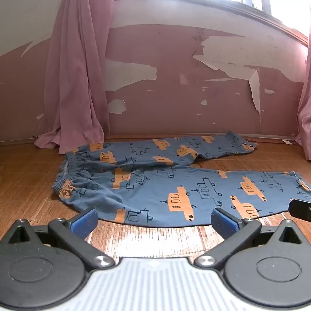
Pixel (212, 156) sits deeper in the scene than the woven floor mat at (153, 242), by 0.265 metres.
Compared with pixel (249, 244), pixel (96, 88) is farther from the lens by 0.498 metres.
Of pixel (137, 160) and pixel (161, 247), the one nearer the lens is pixel (161, 247).
When pixel (95, 152) and pixel (242, 205) are compared by camera distance, the farther is pixel (95, 152).
The distance of the woven floor mat at (153, 242) from pixel (96, 88) is about 0.533 metres.
The direct distance between pixel (212, 156) and pixel (161, 247) works out to 0.336 metres.
